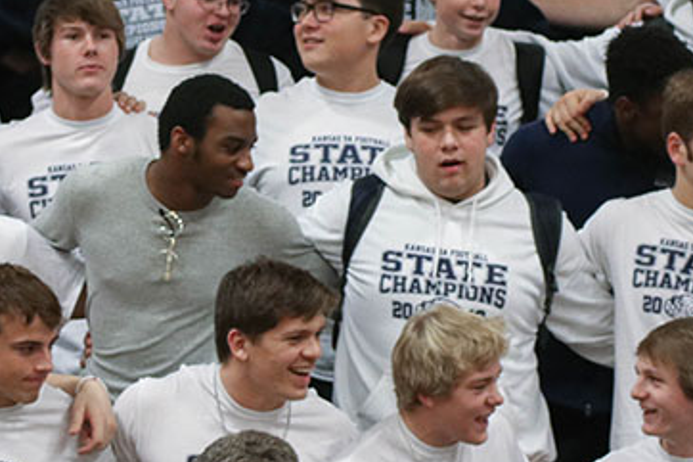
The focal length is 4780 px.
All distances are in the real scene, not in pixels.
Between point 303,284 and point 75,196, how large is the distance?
4.64 ft

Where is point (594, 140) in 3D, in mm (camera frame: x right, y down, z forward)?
(748, -272, 14429)

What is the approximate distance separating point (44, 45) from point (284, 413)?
8.80 feet

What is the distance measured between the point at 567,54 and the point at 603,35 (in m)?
0.16

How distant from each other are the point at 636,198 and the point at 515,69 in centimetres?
173

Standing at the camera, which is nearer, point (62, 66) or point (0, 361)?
point (0, 361)

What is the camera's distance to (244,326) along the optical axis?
11.9m

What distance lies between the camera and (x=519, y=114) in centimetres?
1527

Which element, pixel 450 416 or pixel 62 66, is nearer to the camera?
pixel 450 416

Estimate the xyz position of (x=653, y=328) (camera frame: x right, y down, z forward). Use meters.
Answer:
(0.81, 0.26, 12.66)

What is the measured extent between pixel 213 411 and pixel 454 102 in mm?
1374

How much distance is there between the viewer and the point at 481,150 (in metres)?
13.2

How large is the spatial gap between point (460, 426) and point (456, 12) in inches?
130

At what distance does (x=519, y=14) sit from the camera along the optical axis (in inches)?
647

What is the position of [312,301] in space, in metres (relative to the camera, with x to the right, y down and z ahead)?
(-0.08, 0.18, 11.92)

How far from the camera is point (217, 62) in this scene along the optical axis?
15.3 metres

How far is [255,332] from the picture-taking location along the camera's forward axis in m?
11.9

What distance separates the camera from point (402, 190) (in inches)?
523

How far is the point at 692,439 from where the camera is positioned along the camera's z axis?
1219 cm

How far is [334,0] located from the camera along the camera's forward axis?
572 inches
